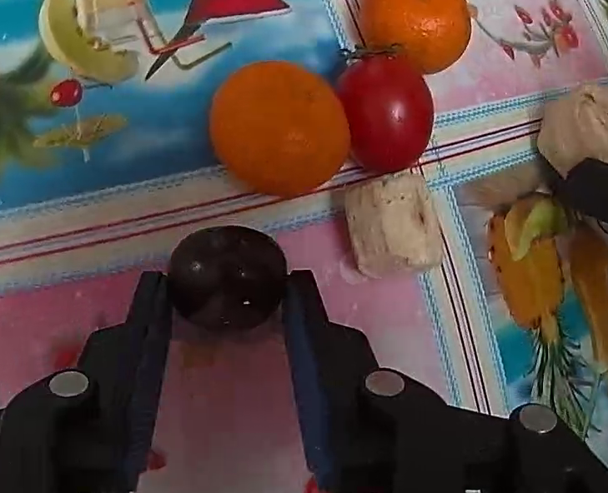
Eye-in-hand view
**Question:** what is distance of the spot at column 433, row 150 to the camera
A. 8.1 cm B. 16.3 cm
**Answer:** B. 16.3 cm

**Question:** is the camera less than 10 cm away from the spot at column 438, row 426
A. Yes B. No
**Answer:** A. Yes

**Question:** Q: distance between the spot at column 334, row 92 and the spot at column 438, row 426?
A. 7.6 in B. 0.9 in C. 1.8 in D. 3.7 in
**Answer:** D. 3.7 in

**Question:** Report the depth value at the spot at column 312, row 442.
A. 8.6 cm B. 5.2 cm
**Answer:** A. 8.6 cm

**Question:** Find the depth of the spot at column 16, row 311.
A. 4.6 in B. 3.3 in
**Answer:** A. 4.6 in

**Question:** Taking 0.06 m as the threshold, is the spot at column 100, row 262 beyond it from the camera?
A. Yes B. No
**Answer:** A. Yes

